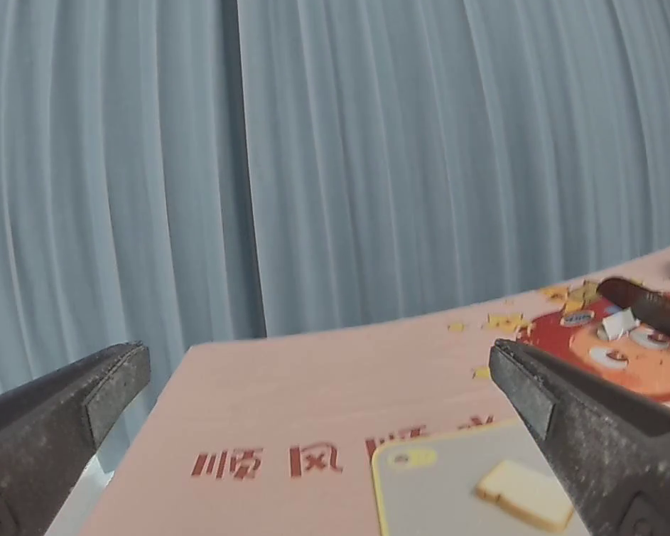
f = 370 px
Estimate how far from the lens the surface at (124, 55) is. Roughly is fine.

0.94 meters

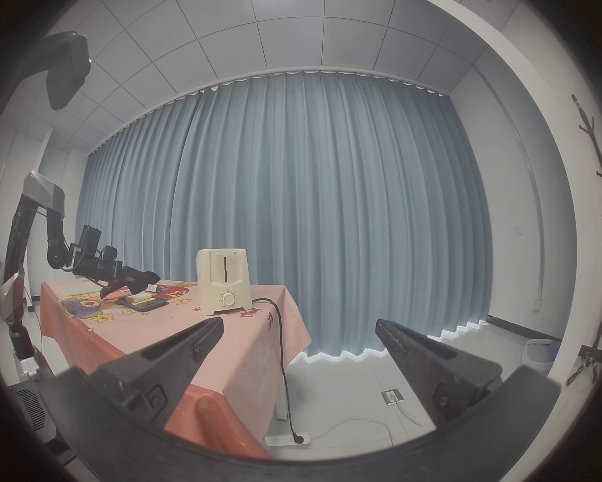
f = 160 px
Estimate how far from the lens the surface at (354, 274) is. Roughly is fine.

1.19 meters

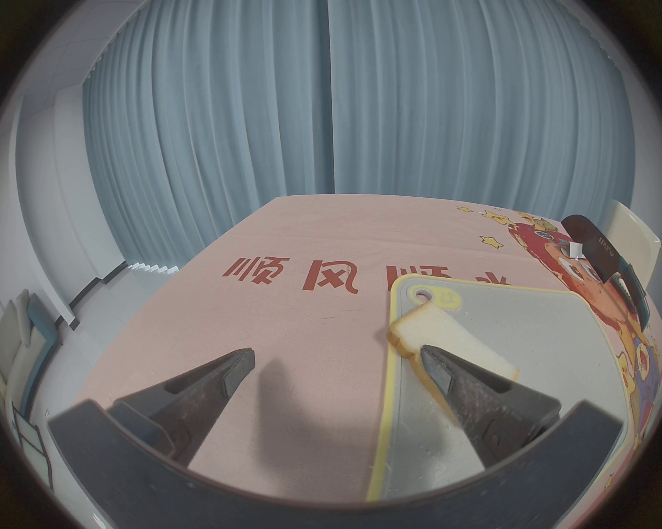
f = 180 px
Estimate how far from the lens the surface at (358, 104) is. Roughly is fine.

0.65 meters

